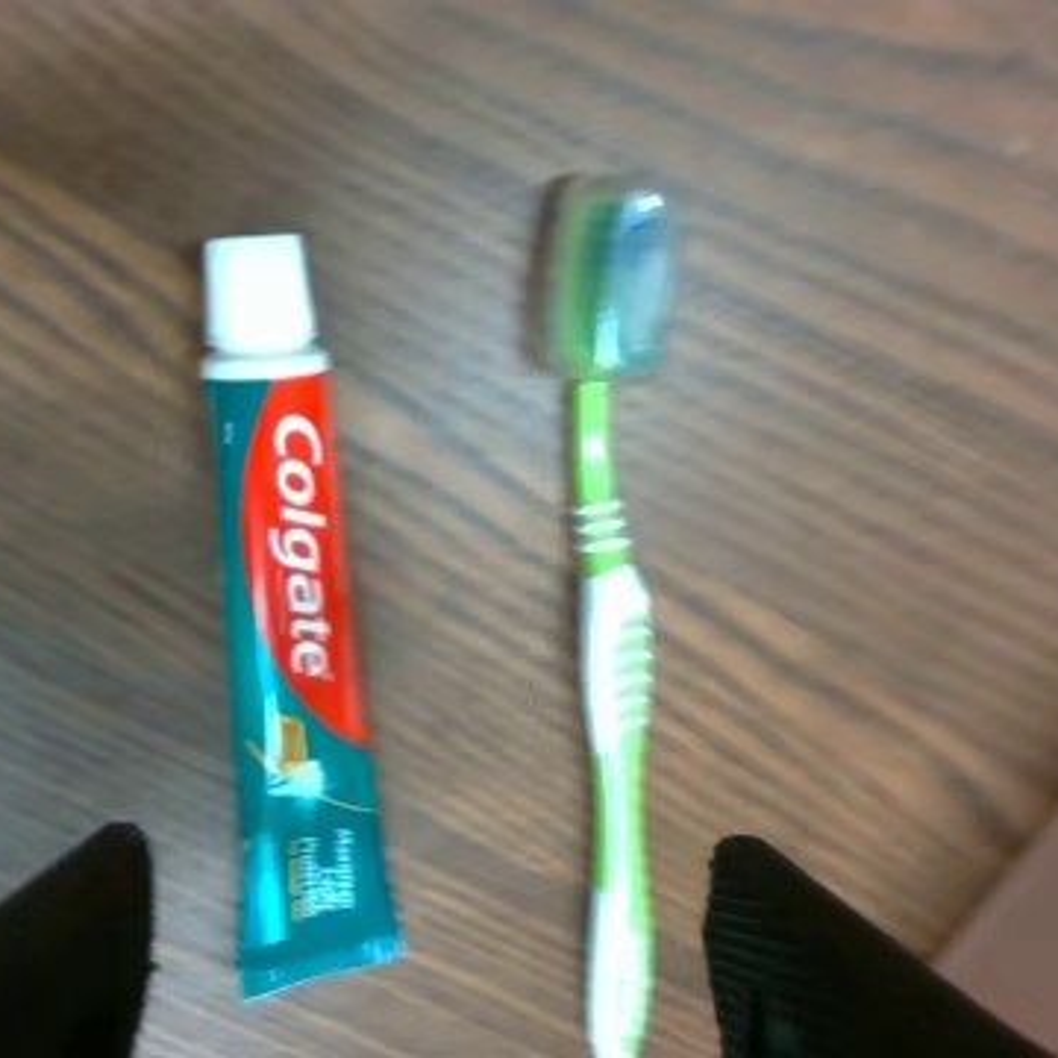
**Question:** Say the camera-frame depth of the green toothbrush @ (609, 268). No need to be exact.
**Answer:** 16 centimetres

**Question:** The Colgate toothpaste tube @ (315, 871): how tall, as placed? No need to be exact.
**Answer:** 3 centimetres

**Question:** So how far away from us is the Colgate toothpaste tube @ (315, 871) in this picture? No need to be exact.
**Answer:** 16 centimetres

